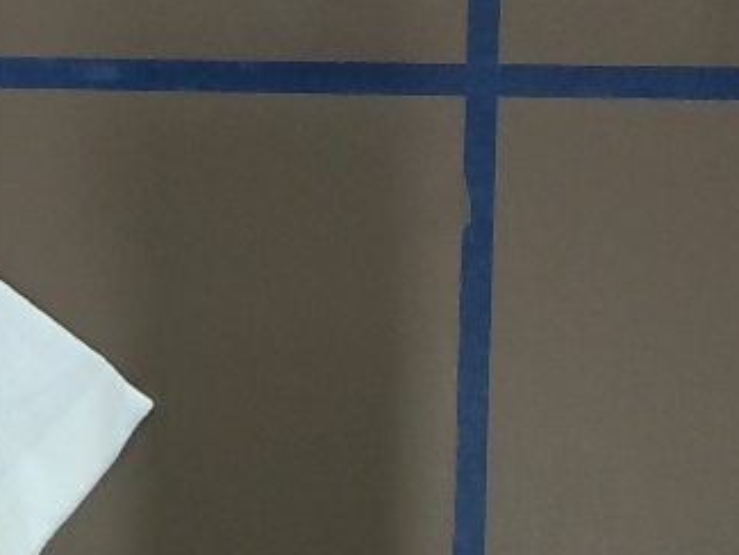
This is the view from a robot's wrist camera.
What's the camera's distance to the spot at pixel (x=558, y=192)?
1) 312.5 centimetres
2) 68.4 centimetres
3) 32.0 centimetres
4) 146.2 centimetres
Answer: 3)
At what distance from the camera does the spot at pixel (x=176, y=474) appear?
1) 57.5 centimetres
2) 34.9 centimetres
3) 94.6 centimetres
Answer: 2)
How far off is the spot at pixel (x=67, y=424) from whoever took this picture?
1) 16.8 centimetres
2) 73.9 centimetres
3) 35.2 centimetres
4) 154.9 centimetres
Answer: 3)
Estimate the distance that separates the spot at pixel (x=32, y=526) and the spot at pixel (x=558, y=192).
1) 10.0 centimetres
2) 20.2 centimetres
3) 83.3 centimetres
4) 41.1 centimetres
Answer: 2)
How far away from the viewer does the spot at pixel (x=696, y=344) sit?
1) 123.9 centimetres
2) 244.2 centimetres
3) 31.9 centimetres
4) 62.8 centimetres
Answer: 3)
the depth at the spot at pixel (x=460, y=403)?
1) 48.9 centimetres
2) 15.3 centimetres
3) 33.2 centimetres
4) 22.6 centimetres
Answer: 3)
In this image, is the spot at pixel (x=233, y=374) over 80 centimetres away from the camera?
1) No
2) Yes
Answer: 1)
